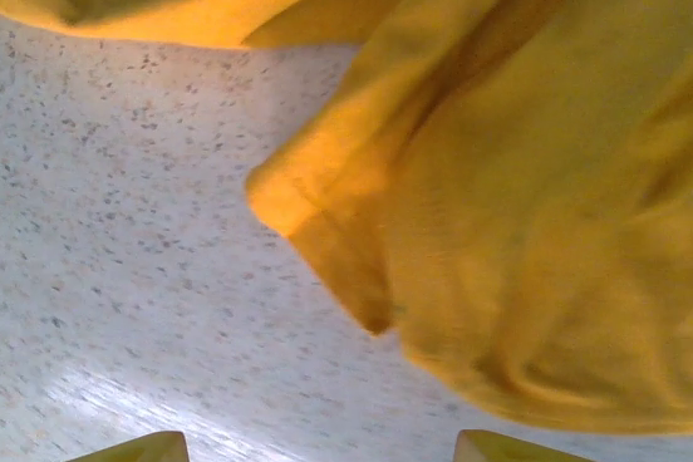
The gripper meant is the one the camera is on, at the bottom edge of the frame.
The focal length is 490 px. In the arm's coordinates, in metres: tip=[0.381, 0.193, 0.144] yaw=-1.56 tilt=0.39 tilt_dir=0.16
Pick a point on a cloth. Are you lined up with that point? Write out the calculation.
Cloth: at (496, 193)
Spot straight below the gripper: (336, 329)
Offset right in the image ≈ 0.061 m
Offset up in the image ≈ 0.057 m
Image right, in the arm's axes = (cos(yaw), sin(yaw)) = (cos(-1.56), sin(-1.56)) = (0.011, -1.000)
Image up, in the arm's axes = (-sin(yaw), cos(yaw)) = (1.000, 0.011)
Move = offset right · image right + offset up · image up = 0.061 · (0.011, -1.000) + 0.057 · (1.000, 0.011) = (0.058, -0.060) m
Goal = tip + move = (0.381, 0.193) + (0.058, -0.060) = (0.439, 0.133) m
Length of the move = √(0.058² + (-0.060)²) = 0.083 m
Lined up (within 0.02 m)? 0.083 ≥ 0.02, so no
